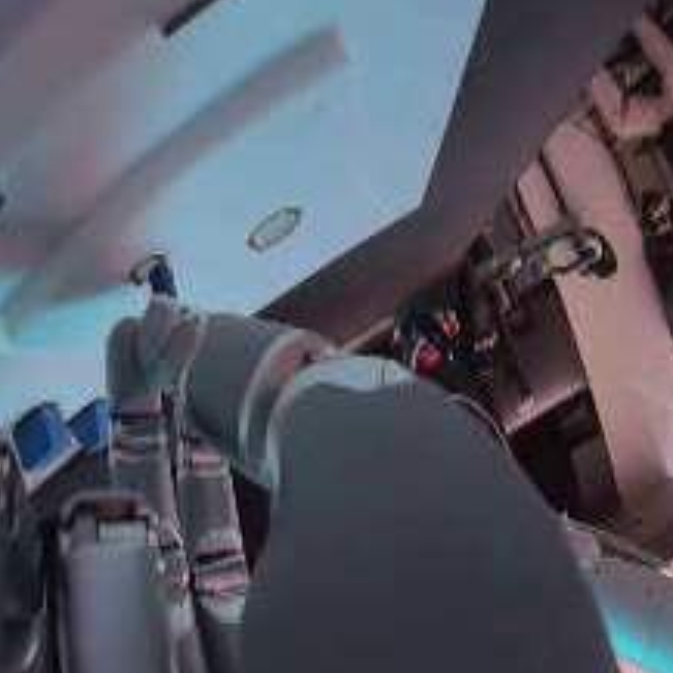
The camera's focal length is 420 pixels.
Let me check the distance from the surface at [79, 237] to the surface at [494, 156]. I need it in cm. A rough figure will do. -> 24 cm
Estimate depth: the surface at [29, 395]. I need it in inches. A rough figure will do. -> 5 in
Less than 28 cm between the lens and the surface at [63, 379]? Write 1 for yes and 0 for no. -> 1
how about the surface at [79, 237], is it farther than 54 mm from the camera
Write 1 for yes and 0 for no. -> 1
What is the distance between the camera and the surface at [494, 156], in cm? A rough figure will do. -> 26 cm
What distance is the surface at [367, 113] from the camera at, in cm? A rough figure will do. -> 14 cm
